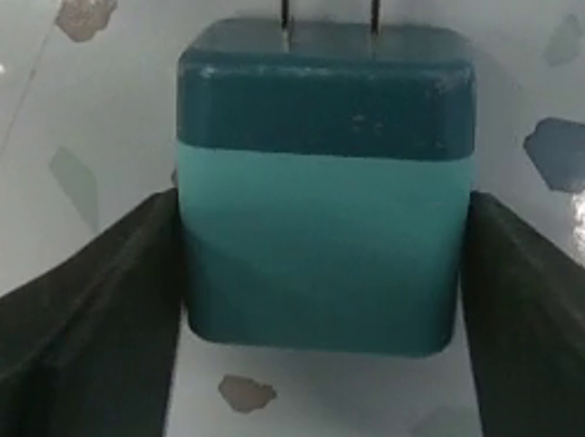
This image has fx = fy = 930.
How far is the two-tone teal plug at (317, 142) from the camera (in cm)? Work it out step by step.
Physical span ≈ 4.1 cm
Edges: (179, 142), (473, 142)
Span in pixels = 473 − 179 = 294 px
Distance = focal length × physical span ÷ span in pixels = 930 × 4.1 ÷ 294 = 13.0 cm
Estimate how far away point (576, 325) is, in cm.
9.0
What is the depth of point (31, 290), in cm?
10.2
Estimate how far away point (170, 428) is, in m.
0.170
